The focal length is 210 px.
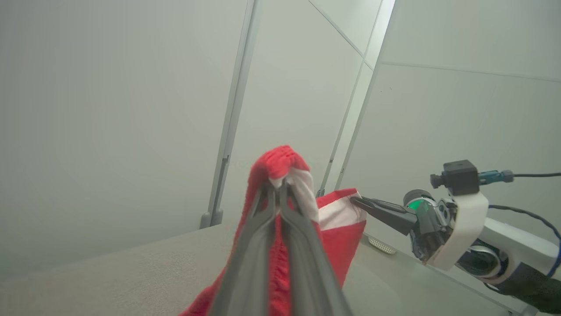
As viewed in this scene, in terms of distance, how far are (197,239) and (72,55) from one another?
45.8cm

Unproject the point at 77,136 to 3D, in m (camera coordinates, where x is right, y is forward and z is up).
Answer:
(-0.408, 0.420, 0.063)

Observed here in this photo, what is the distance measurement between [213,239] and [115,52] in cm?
47.0

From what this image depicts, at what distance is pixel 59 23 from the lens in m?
0.34

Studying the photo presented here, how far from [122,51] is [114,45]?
1.6 cm

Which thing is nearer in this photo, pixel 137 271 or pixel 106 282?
pixel 106 282

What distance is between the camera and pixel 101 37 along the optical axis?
391 millimetres

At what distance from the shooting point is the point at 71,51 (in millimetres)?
369

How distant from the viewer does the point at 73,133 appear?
0.41 m

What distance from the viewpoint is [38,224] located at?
0.42m

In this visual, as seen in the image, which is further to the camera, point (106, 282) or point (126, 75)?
point (126, 75)

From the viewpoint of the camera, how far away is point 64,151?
0.41 meters

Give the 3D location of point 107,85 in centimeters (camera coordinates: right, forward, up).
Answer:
(-35.2, 42.7, 16.7)

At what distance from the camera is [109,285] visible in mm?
355

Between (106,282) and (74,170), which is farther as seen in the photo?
(74,170)

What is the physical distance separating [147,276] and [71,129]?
0.32 metres

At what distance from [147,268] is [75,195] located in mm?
234

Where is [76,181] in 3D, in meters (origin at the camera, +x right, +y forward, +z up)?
(-0.436, 0.446, -0.030)

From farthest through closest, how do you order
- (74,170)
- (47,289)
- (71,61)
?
(74,170), (71,61), (47,289)

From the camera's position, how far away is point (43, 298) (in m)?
0.30

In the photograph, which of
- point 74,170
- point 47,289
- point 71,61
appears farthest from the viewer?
point 74,170

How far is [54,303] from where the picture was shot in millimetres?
296

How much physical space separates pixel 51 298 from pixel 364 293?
0.60 m
